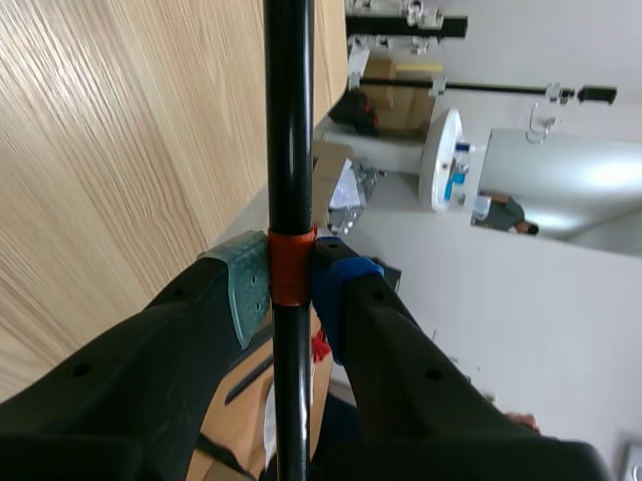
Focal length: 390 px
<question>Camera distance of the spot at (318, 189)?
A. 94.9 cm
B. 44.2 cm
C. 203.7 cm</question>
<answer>C.</answer>
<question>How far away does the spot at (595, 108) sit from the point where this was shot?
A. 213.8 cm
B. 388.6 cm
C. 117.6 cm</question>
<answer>A.</answer>
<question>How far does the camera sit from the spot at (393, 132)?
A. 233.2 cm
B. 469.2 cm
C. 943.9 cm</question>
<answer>A.</answer>
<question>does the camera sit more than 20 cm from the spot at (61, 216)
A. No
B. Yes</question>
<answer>B.</answer>
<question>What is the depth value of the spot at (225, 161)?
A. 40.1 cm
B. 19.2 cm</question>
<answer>A.</answer>
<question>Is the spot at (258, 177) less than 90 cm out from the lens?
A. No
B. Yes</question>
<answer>B.</answer>
